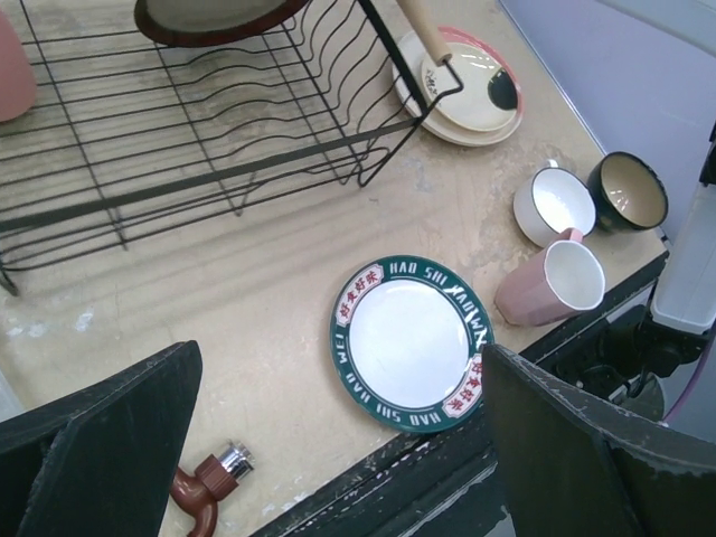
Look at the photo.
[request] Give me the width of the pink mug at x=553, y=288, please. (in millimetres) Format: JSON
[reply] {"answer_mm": 75}
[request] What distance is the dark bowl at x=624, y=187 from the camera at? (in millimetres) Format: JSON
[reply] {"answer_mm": 690}
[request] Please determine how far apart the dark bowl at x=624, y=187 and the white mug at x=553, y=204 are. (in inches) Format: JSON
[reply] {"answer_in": 5.1}
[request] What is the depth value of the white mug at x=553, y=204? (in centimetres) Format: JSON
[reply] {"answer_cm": 64.9}
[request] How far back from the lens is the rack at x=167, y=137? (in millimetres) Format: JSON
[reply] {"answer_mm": 548}
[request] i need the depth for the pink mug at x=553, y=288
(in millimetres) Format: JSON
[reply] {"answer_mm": 509}
